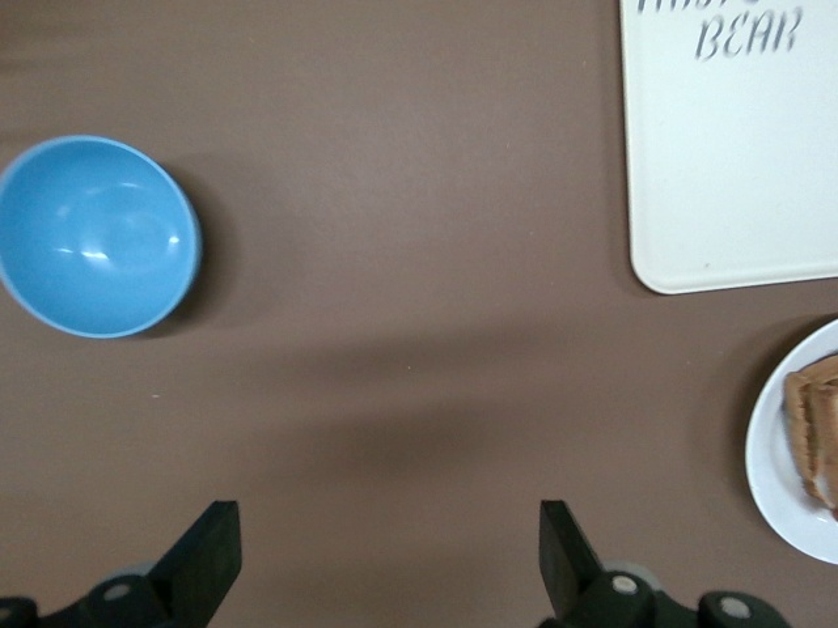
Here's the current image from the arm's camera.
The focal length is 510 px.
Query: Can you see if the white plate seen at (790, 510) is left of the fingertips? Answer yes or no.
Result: No
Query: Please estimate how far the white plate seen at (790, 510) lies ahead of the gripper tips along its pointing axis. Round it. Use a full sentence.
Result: Counting only the direction the gripper points, the white plate seen at (790, 510) is ahead of the jaw tips by 10 inches.
